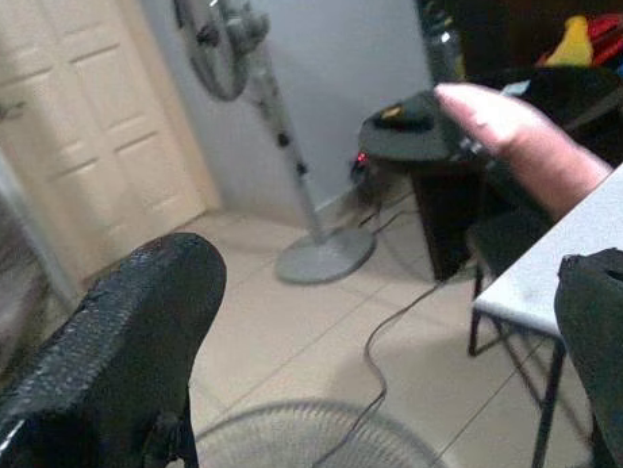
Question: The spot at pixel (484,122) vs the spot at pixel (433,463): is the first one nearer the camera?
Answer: No.

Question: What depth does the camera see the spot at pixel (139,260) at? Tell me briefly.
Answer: It's about 88 millimetres away.

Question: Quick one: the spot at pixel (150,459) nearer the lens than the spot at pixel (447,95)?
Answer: Yes.

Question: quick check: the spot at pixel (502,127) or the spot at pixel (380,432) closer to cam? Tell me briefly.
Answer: The spot at pixel (380,432) is closer.

